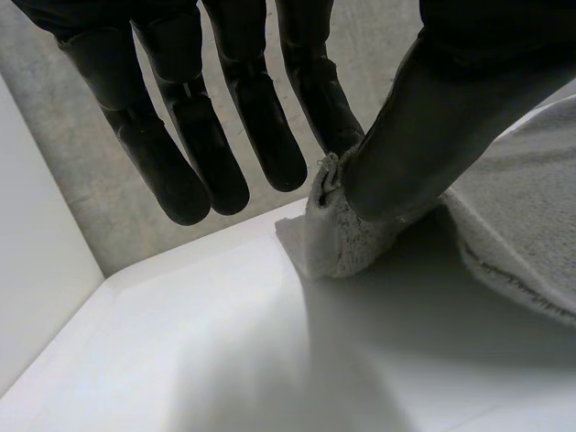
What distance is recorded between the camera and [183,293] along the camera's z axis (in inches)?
15.56

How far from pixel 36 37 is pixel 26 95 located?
90mm

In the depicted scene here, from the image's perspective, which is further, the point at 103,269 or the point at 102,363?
the point at 103,269

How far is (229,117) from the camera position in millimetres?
624

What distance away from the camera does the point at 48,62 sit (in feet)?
1.839

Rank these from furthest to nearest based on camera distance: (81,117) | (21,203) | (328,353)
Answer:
1. (81,117)
2. (21,203)
3. (328,353)

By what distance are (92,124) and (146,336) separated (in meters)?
0.416

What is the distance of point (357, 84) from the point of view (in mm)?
654

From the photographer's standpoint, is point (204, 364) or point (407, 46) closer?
point (204, 364)

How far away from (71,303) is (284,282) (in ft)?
1.109

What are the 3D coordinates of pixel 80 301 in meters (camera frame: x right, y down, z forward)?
(-0.296, 0.122, 0.509)

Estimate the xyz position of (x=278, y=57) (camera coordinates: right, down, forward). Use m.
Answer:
(-0.016, -0.275, 0.620)

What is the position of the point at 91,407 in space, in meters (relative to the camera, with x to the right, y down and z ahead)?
(-0.138, 0.134, 0.249)

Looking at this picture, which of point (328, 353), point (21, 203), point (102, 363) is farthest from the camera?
point (21, 203)

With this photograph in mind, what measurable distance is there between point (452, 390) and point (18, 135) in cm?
62.9

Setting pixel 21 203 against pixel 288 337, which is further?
pixel 21 203

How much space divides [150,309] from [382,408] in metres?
0.292

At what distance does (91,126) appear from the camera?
588 mm

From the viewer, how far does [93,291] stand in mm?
555

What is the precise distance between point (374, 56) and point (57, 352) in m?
0.652

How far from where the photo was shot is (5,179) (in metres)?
0.460

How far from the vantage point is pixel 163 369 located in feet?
0.857

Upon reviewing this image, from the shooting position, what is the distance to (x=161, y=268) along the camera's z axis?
0.543m
